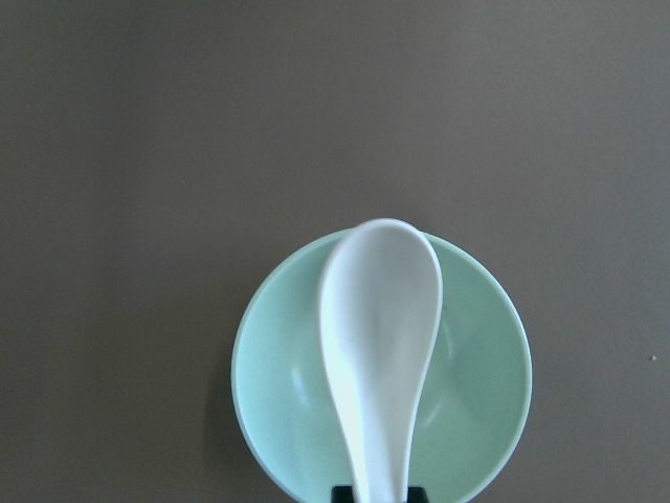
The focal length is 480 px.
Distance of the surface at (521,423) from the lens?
about 21 cm
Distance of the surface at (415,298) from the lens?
about 19 cm
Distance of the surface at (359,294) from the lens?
about 18 cm
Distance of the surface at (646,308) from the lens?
about 27 cm
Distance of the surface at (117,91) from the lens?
about 28 cm
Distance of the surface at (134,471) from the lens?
about 27 cm
